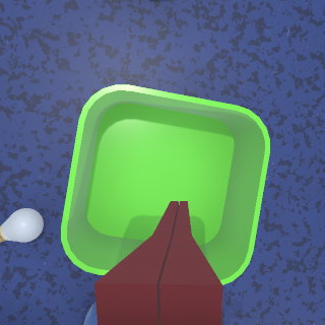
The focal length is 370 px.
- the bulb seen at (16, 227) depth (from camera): 272 mm.
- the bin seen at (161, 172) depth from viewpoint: 297 mm.
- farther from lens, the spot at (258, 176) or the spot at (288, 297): The spot at (288, 297).
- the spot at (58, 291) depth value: 301 mm.
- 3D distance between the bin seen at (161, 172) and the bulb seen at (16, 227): 110 mm.
